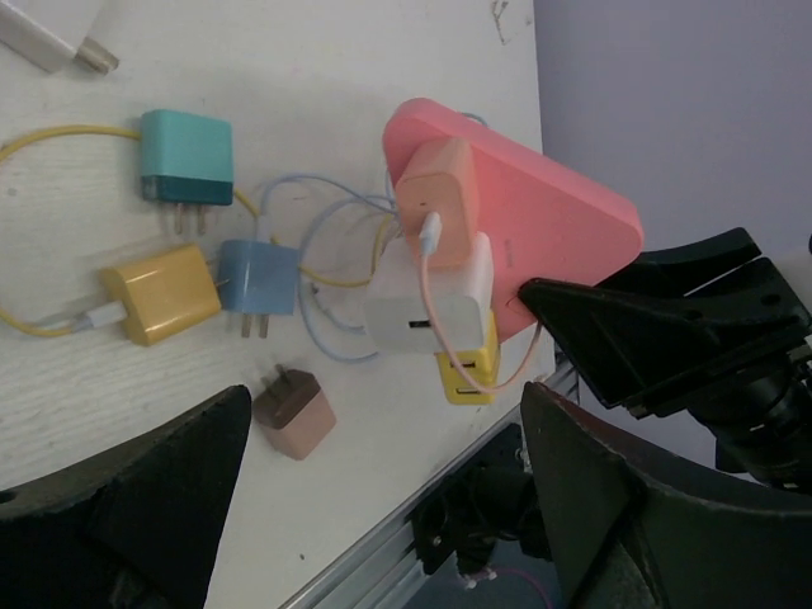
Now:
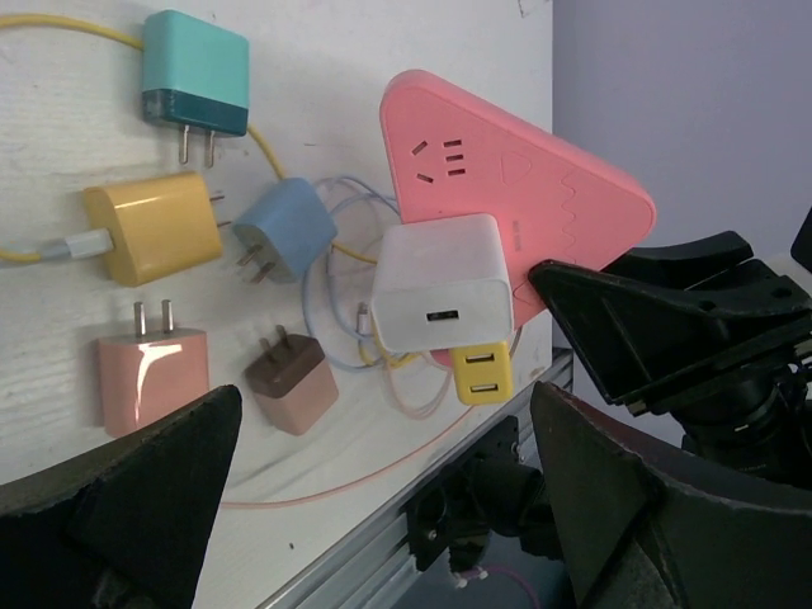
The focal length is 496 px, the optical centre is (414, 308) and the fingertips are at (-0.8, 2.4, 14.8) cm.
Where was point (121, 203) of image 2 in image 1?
[130, 278]
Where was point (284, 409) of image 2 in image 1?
[286, 438]
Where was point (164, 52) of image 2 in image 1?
[156, 145]
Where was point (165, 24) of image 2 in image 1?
[156, 121]
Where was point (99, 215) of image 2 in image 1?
[114, 289]
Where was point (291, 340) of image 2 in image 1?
[289, 376]
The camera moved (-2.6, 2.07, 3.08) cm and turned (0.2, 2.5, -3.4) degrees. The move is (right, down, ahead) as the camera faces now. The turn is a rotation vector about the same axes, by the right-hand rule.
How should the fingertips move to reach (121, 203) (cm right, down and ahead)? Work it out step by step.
In image 1: (130, 278)
Lens distortion: small
Without the rotation = (130, 278) rotated by (-0.2, -2.5, 3.4) degrees = (103, 261)
Disparity in y = 261 − 203 = 58 px
Pixels from centre = 261 − 308 = -47 px
Depth = (focal length × move down − pixels from centre × move ahead) / disparity = (496 × 2.07 − (-47) × 3.08) / 58 = (1026.72 − (-144.76)) / 58 = 1171.48 / 58 = 20.2 cm
Right of the camera = (x − centre x) × depth / focal length = (121 − 414) × 20.2 / 496 = -11.9 cm
Down from the camera = (y − centre y) × depth / focal length = (203 − 308) × 20.2 / 496 = -4.3 cm
From the fingertips = (right, down, depth) − fingertips = (-11.9, -4.3, 20.2) − (-0.8, 2.4, 14.8) = (-11.1, -6.7, 5.4) cm
Between the fingers? no
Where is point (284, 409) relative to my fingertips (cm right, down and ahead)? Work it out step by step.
In image 1: (286, 438)
Lens distortion: small
Without the rotation = (286, 438) rotated by (-0.2, -2.5, 3.4) degrees = (255, 433)
Disparity in x = 255 − 284 = -29 px
Pixels from centre = 255 − 414 = -159 px
Depth = (focal length × move right − pixels from centre × move ahead) / disparity = (496 × (-2.6) − (-159) × 3.08) / (-29) = (-1289.6 − (-489.72)) / (-29) = -799.88 / (-29) = 27.6 cm
Right of the camera = (x − centre x) × depth / focal length = (284 − 414) × 27.6 / 496 = -7.2 cm
Down from the camera = (y − centre y) × depth / focal length = (409 − 308) × 27.6 / 496 = 5.6 cm
From the fingertips = (right, down, depth) − fingertips = (-7.2, 5.6, 27.6) − (-0.8, 2.4, 14.8) = (-6.4, 3.2, 12.8) cm
Between the fingers? no
